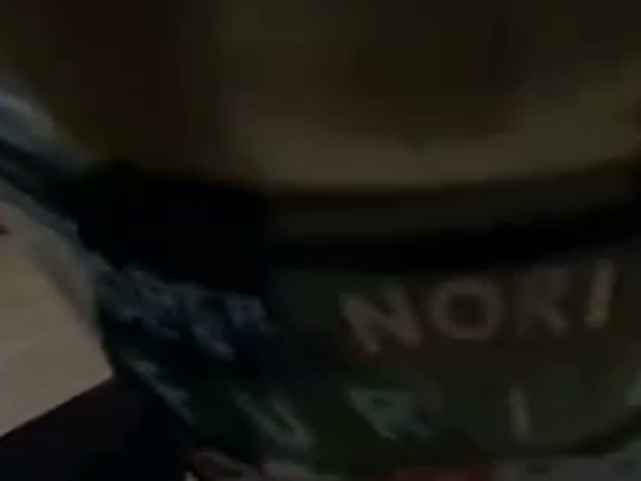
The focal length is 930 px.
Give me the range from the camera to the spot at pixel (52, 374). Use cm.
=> 13.5 centimetres
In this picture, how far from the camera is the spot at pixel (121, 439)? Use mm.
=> 88 millimetres
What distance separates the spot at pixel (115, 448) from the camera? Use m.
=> 0.087 metres
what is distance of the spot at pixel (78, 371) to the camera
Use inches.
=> 5.3 inches
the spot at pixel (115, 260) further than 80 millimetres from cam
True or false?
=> false
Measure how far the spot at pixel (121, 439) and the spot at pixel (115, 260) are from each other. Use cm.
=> 3.6 centimetres
